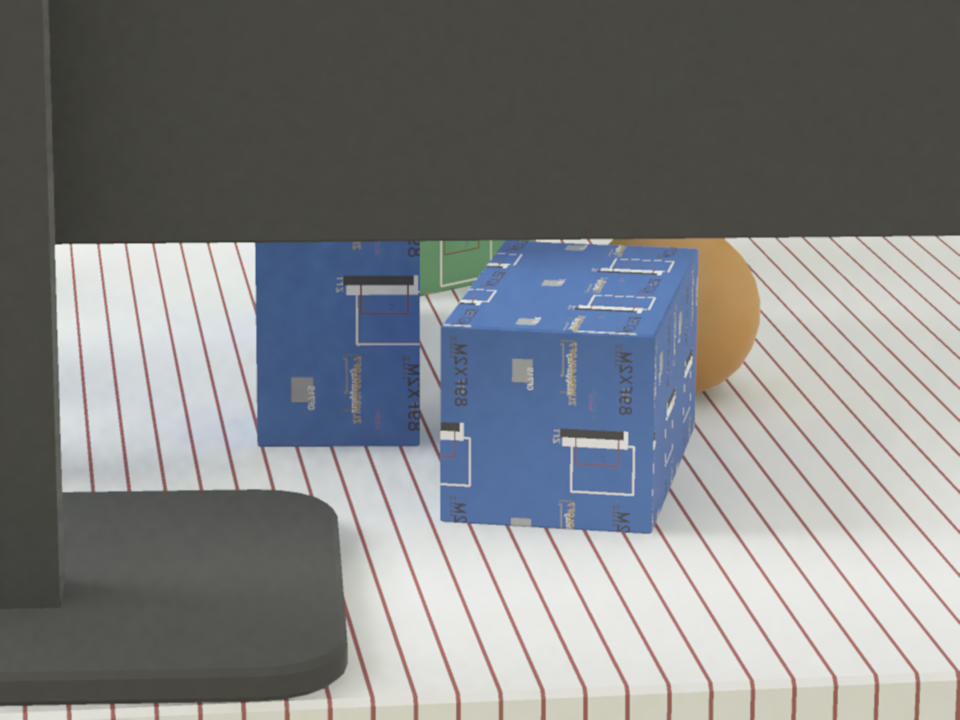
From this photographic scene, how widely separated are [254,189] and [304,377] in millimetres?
197

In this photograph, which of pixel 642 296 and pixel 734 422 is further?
pixel 734 422

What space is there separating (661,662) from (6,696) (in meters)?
0.186

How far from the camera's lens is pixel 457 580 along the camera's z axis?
102.1 centimetres

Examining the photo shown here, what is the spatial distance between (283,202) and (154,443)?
21.9cm

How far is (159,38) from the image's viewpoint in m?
0.950

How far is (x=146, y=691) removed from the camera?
91.6 cm

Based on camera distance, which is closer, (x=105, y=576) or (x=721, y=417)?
(x=105, y=576)

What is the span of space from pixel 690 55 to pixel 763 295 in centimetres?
42.2

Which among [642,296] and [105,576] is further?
[642,296]

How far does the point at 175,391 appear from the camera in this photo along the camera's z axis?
1.228m

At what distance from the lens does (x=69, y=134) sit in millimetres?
956

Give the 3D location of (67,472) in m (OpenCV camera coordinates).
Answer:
(-0.140, 0.038, 1.129)

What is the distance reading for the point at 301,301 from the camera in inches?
45.09

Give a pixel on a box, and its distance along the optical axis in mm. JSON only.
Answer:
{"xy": [568, 386], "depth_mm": 1058}

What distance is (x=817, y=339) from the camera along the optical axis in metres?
1.306

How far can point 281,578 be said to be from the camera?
3.253ft

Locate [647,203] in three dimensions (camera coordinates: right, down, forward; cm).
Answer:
(4.9, -4.6, 97.2)
